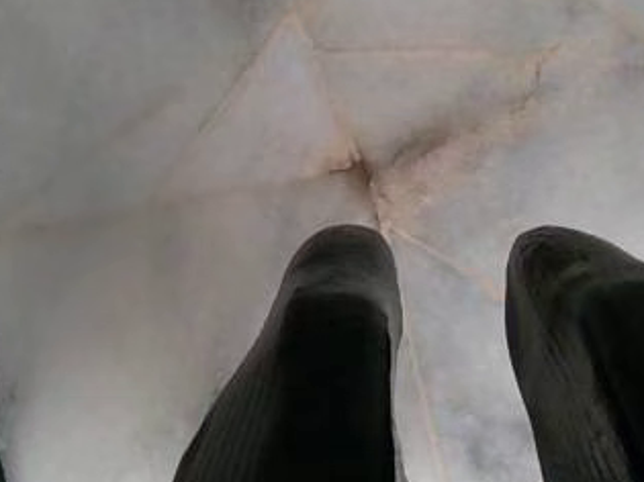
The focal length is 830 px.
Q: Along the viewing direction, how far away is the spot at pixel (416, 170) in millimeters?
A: about 647 millimetres
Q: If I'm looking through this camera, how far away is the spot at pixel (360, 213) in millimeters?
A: about 646 millimetres
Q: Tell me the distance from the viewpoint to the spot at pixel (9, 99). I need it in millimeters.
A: about 663 millimetres
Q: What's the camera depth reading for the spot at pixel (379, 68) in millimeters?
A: about 652 millimetres
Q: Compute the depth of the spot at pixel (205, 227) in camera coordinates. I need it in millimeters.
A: about 651 millimetres
